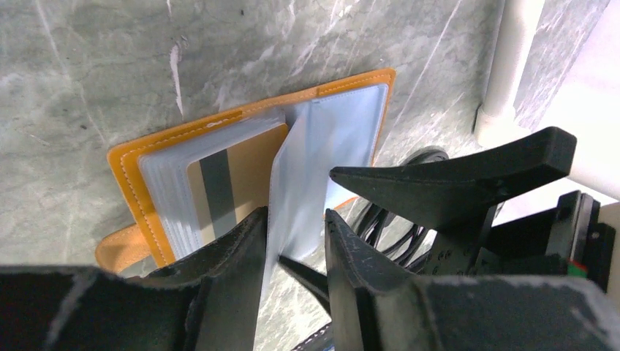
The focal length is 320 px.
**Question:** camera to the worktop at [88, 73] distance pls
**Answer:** 104 mm

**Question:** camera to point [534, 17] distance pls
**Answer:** 235 mm

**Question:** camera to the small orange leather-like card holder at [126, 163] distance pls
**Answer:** 123 mm

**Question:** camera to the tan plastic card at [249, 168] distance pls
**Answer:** 148 mm

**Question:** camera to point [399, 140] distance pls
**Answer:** 258 mm

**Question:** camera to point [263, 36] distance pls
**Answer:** 138 mm

